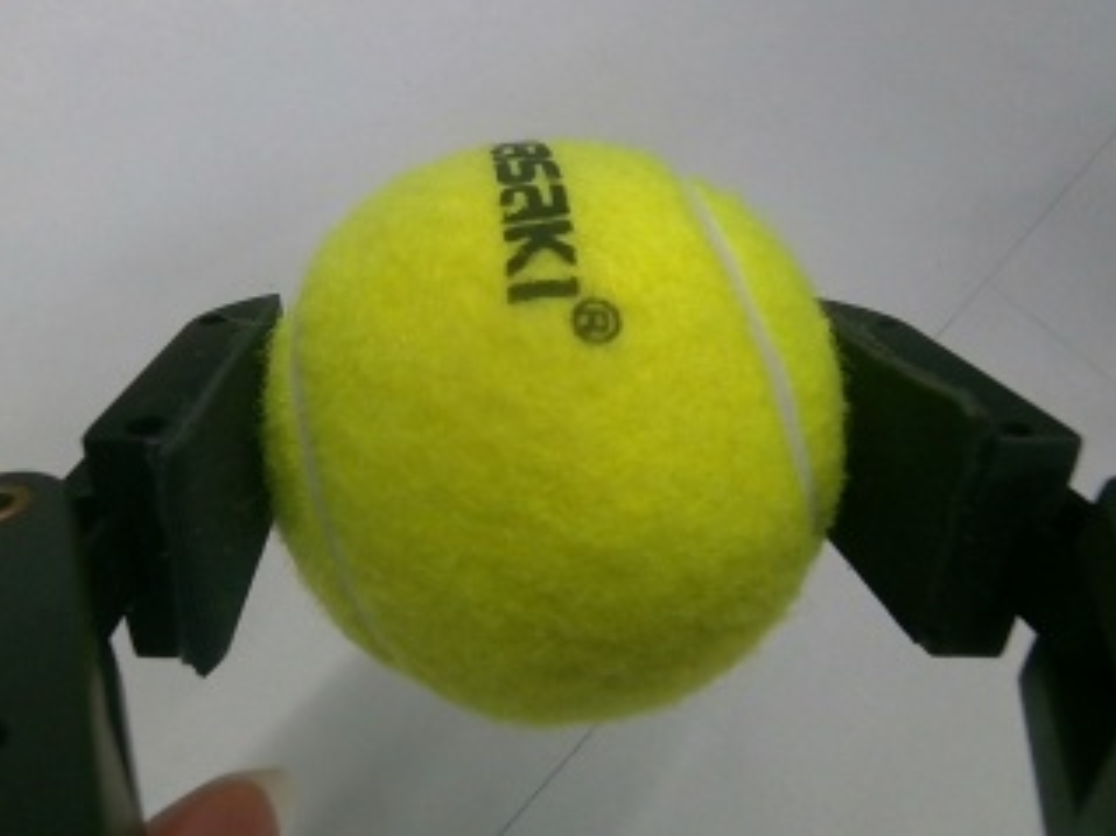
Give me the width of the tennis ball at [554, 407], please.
7 cm

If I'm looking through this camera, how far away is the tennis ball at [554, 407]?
7 cm

